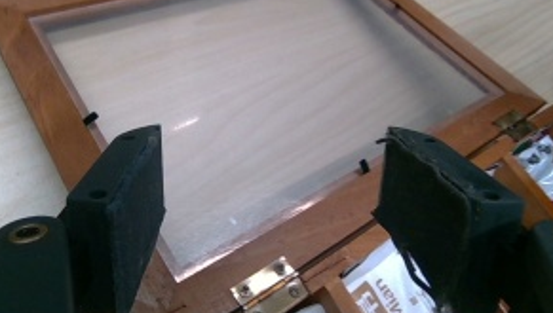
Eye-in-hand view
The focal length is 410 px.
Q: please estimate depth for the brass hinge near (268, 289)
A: 0.145 m
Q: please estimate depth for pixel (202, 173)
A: 0.209 m
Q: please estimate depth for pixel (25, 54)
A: 0.179 m
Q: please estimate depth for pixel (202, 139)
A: 0.218 m
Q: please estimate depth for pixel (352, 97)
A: 0.273 m
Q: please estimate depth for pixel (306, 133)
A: 0.246 m
